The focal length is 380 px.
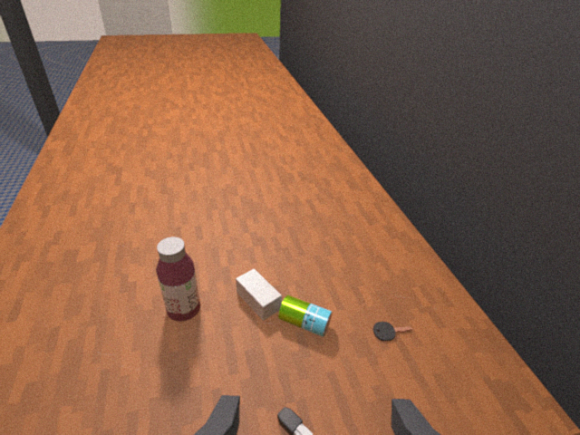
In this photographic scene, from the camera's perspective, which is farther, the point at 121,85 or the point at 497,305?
the point at 121,85

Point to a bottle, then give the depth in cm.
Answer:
[178, 280], 44.0 cm

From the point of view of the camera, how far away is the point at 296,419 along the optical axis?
38.2 cm

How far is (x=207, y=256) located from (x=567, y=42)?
22.16 inches

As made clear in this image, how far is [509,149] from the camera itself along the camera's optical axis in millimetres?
580

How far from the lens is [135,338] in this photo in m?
0.463

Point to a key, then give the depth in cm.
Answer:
(387, 331), 48.1 cm

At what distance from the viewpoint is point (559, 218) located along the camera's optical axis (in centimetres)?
51.4

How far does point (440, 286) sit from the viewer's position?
21.65 inches

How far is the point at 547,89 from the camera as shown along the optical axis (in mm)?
506

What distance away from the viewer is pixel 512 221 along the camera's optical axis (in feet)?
1.944

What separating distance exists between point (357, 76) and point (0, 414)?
3.353ft

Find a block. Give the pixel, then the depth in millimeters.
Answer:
(258, 294), 488 millimeters

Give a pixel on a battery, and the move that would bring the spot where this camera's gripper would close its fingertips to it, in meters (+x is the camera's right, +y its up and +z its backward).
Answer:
[304, 315], offset (0.009, -0.047, -0.319)

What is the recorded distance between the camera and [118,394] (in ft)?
1.337

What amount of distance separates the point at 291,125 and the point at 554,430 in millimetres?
786

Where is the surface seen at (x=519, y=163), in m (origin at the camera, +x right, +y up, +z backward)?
(0.345, 0.081, -0.566)

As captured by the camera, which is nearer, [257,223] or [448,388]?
[448,388]

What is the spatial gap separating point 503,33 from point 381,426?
1.864 feet

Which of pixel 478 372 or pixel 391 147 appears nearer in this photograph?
pixel 478 372

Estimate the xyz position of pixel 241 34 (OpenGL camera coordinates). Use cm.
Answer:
(-22.2, 83.8, -172.8)

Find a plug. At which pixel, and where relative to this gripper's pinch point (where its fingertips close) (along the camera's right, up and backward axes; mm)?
(292, 422), offset (-8, -132, -235)
